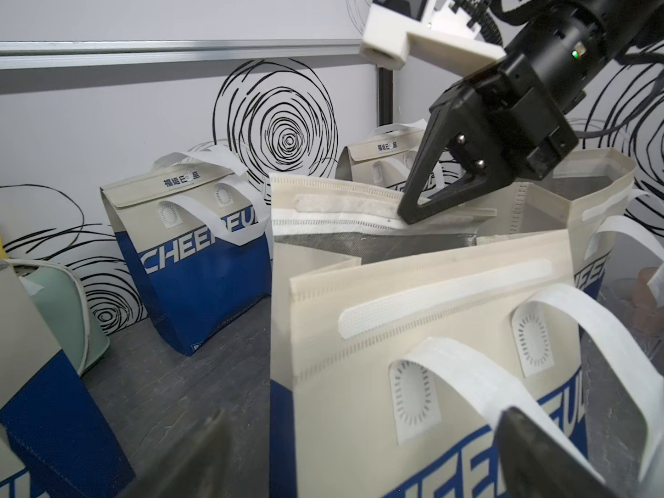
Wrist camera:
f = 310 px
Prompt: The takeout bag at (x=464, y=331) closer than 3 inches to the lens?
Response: no

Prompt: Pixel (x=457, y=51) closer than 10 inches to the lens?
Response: yes

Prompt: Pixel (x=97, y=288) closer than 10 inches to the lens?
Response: no

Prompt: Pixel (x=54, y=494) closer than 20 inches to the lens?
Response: yes

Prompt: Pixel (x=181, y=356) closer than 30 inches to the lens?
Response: yes

